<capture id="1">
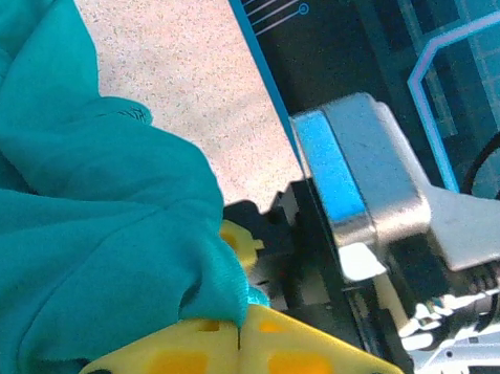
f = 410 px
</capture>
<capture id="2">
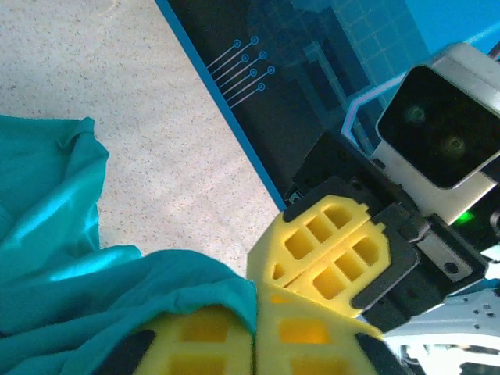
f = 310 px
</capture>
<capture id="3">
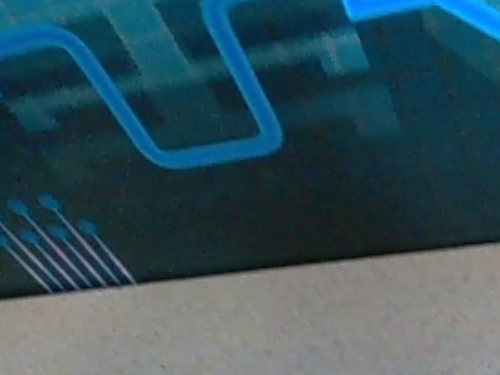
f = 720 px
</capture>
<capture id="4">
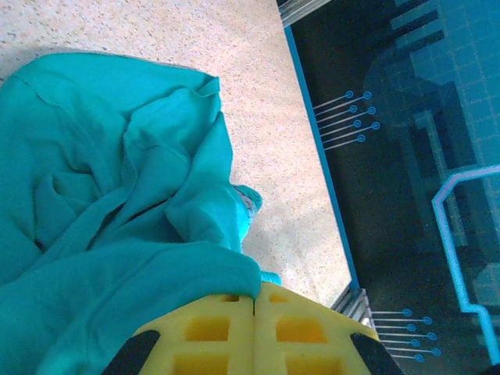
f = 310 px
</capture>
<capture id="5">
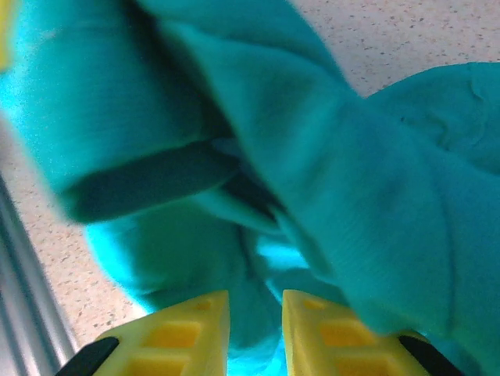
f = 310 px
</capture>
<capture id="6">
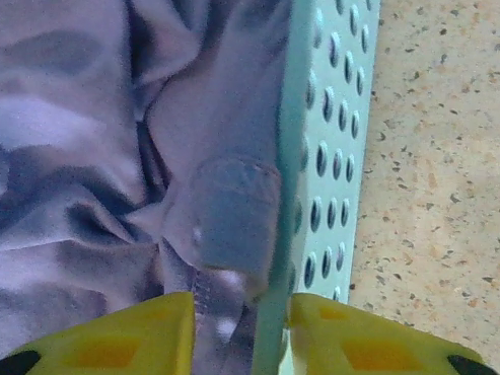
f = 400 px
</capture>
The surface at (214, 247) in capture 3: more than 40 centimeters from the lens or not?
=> yes
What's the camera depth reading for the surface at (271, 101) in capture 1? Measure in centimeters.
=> 68.2 centimeters
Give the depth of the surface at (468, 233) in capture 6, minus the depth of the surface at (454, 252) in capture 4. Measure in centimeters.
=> -50.4 centimeters
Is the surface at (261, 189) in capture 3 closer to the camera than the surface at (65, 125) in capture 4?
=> no
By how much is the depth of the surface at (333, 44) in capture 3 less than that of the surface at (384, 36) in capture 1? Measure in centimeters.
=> 10.8 centimeters
